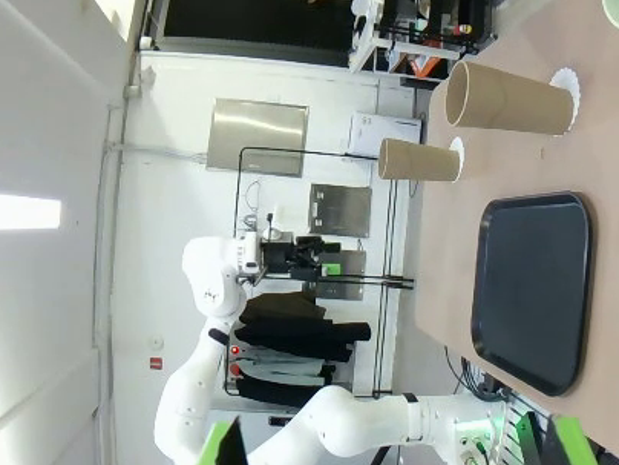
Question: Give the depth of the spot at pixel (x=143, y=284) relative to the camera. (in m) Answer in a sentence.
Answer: The estimated depth of the spot at pixel (x=143, y=284) from the camera is 4.72 metres.

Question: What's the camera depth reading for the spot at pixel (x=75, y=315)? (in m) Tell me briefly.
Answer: The spot at pixel (x=75, y=315) sits 3.97 metres from the camera.

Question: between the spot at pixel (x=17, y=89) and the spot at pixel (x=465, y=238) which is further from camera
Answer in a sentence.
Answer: Of the pair the spot at pixel (x=17, y=89) and the spot at pixel (x=465, y=238), the one farther out is the spot at pixel (x=17, y=89).

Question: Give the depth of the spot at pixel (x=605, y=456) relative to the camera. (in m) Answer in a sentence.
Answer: The spot at pixel (x=605, y=456) appears at a camera distance of 0.70 metres.

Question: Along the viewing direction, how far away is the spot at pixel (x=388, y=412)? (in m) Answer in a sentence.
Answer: The distance between the lens and the spot at pixel (x=388, y=412) is 1.10 metres.

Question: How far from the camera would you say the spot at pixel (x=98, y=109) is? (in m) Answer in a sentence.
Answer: The camera sees the spot at pixel (x=98, y=109) at a depth of 4.15 metres.

